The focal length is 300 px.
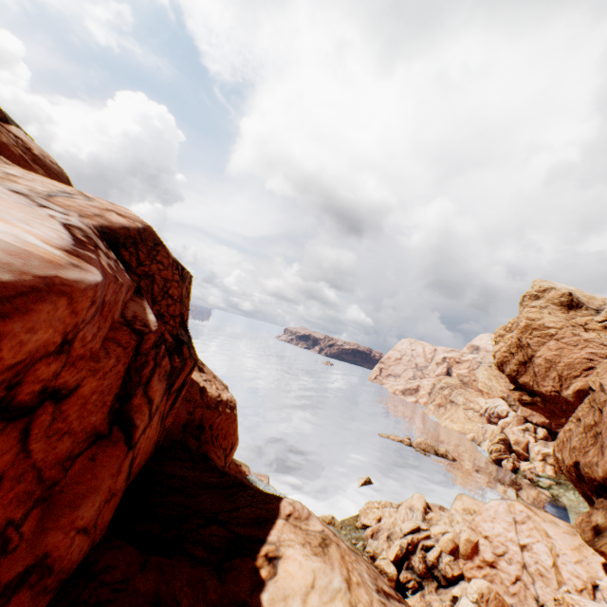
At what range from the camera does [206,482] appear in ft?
35.1

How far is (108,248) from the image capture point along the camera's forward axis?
8.48 metres

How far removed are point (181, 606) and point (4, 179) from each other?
11125 millimetres

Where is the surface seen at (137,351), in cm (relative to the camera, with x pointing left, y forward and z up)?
(413, 757, -119)

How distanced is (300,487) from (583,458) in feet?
102

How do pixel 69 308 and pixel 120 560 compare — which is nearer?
pixel 69 308

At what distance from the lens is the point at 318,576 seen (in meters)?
7.41

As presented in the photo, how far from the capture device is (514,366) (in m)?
53.8

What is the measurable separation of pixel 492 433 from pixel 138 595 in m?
93.6

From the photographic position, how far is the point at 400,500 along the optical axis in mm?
44812

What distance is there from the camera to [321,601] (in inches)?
269

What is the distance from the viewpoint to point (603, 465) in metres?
18.6

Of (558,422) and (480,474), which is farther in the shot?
(480,474)

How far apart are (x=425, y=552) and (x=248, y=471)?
22.4 m

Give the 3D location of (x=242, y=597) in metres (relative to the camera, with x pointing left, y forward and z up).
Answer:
(1.31, 6.51, -6.32)

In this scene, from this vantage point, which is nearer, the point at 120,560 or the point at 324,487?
the point at 120,560

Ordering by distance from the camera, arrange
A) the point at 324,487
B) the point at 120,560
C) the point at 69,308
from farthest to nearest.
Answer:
the point at 324,487, the point at 120,560, the point at 69,308

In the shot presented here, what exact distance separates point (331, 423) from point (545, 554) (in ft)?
164

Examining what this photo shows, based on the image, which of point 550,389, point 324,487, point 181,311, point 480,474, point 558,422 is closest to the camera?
point 181,311

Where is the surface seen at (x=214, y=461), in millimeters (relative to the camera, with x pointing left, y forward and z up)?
(4111, 14070, -7321)

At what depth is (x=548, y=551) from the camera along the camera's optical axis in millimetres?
24172

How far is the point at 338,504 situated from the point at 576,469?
2670 centimetres

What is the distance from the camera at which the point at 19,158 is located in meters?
17.1
